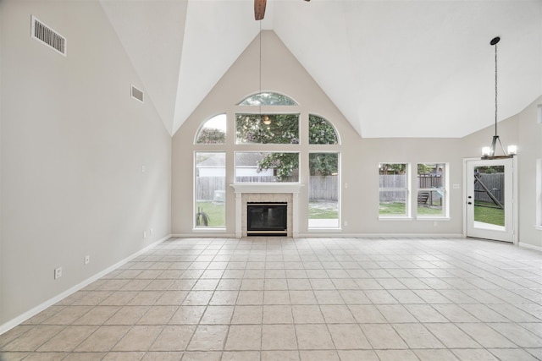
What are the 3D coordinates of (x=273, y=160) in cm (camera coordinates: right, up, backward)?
(5, 53, -626)

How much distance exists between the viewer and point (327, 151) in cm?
620

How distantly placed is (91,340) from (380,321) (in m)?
2.82

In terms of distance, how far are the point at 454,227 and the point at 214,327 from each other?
650cm

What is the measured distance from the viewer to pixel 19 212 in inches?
95.1

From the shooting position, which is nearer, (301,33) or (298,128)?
(301,33)

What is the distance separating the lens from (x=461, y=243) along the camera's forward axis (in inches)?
223

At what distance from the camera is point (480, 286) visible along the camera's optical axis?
3.38 m

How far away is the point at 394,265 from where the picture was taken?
13.8 feet

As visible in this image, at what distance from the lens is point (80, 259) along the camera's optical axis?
3.26 metres

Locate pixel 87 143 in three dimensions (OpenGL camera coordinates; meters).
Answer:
(-2.53, 0.51, -3.33)

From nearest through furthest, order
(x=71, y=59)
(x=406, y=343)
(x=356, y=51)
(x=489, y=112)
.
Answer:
(x=406, y=343) < (x=71, y=59) < (x=356, y=51) < (x=489, y=112)

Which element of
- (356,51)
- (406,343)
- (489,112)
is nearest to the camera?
(406,343)

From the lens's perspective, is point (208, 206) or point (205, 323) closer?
point (205, 323)

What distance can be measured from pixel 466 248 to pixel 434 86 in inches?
138

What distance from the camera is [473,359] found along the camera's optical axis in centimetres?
201

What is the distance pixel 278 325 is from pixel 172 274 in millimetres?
2089

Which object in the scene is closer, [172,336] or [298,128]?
[172,336]

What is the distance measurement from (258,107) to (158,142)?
2526mm

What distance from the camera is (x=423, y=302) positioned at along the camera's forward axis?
294cm

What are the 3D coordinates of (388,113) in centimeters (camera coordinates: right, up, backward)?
(268, 153, -553)

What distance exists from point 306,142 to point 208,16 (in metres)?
3.38

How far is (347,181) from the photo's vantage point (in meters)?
6.16
